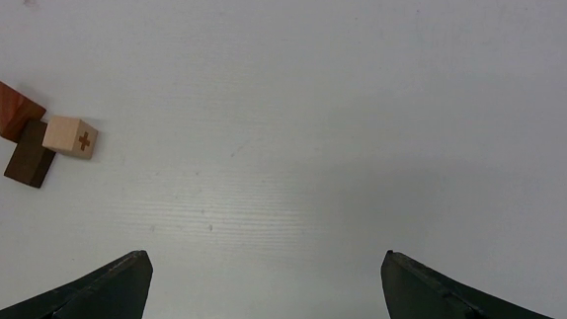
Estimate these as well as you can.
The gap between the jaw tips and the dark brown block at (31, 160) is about 29.8 centimetres.
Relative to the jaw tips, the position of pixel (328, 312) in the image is lower.
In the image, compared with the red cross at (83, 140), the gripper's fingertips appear lower.
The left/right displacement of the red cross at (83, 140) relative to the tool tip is 16.2 centimetres to the left.
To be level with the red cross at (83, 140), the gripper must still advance 18.7 centimetres.
